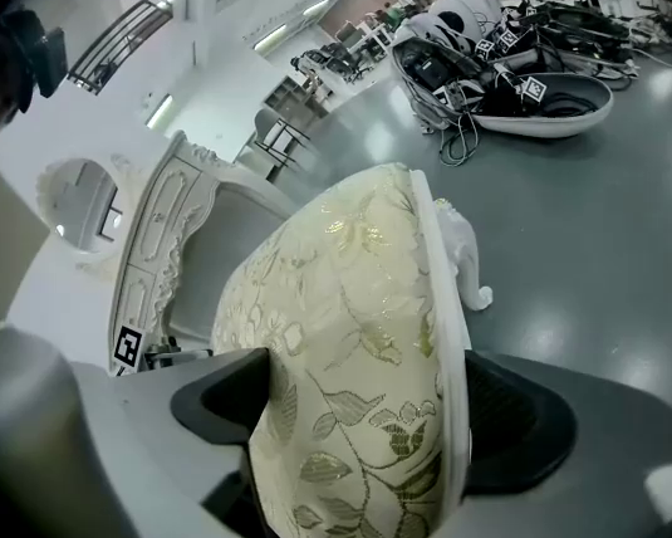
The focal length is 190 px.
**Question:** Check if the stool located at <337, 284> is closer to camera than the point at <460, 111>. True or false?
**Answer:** True.

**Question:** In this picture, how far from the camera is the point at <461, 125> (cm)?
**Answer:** 46.8

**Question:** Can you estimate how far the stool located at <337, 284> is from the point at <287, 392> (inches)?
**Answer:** 2.2

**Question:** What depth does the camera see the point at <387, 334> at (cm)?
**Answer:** 6.6

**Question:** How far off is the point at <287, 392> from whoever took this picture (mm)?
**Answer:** 80

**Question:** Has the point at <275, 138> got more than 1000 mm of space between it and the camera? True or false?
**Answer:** True.

